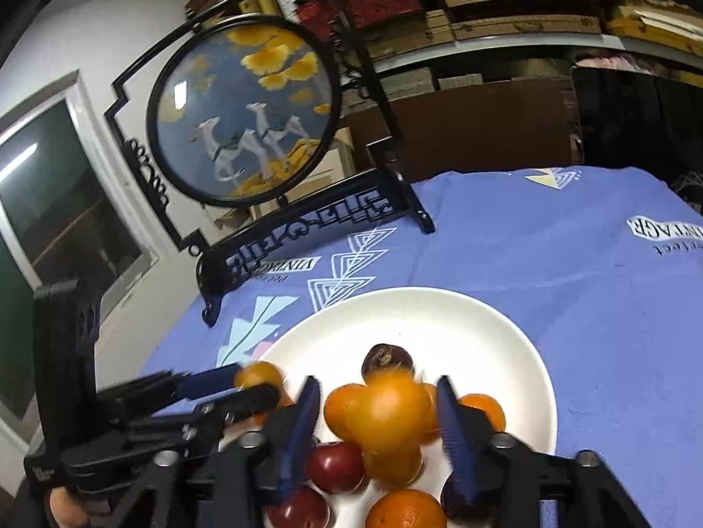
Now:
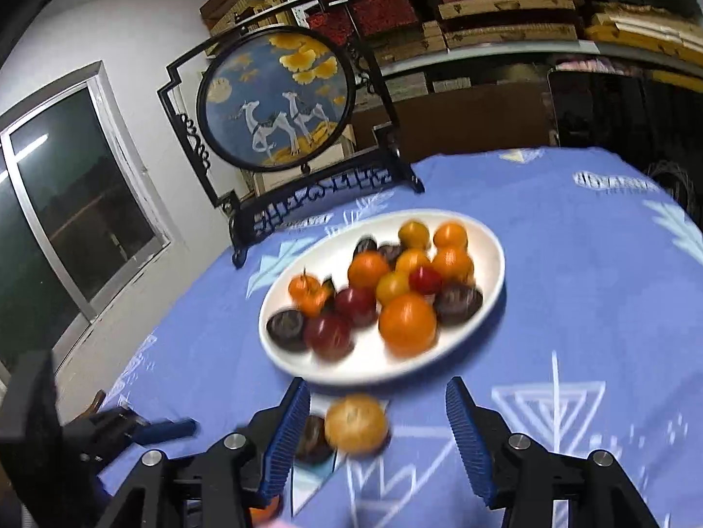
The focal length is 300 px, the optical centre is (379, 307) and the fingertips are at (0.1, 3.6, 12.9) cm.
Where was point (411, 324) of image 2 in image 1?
out of view
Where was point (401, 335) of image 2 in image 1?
out of view
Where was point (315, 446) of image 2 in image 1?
out of view
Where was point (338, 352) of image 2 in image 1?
out of view
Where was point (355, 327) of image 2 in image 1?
[337, 494]
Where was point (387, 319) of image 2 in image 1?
[379, 523]
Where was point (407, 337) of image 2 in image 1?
out of view
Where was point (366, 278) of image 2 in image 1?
[349, 428]
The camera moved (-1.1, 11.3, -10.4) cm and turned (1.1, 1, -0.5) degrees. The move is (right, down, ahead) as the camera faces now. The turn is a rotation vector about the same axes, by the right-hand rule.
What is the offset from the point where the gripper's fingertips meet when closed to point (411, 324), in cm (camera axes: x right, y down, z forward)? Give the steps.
Match in image 1: out of view, so can't triangulate
Depth ≈ 22.2 cm
Right of the camera = (x - centre x) × depth / focal length = (411 - 379) × 22.2 / 300 = 2.4 cm
Down from the camera = (y - centre y) × depth / focal length = (324 - 307) × 22.2 / 300 = 1.3 cm
Offset = (right, down, depth) - fingertips = (2.4, 1.3, 22.2) - (0.1, 3.6, 12.9) = (2.3, -2.3, 9.3) cm
If I closed now, would that point be between the fingertips? no
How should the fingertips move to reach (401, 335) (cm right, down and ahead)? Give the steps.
Match in image 1: out of view, so can't triangulate
Depth ≈ 22.4 cm
Right of the camera = (x - centre x) × depth / focal length = (401 - 379) × 22.4 / 300 = 1.6 cm
Down from the camera = (y - centre y) × depth / focal length = (335 - 307) × 22.4 / 300 = 2.1 cm
Offset = (right, down, depth) - fingertips = (1.6, 2.1, 22.4) - (0.1, 3.6, 12.9) = (1.5, -1.5, 9.5) cm
If I closed now, would that point be between the fingertips? no
